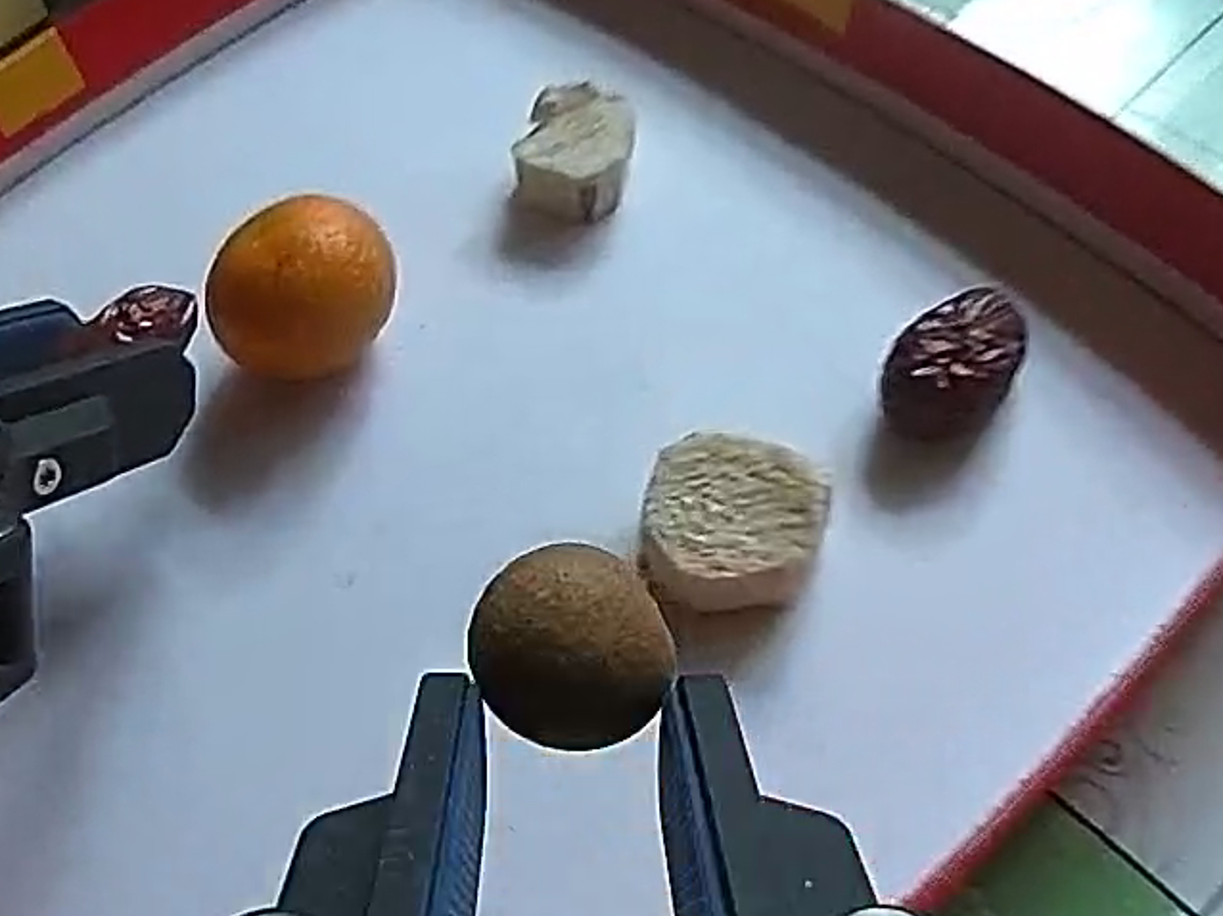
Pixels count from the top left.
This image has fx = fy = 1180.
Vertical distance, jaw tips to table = 4 cm
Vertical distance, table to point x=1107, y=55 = 0 cm
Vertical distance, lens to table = 17 cm
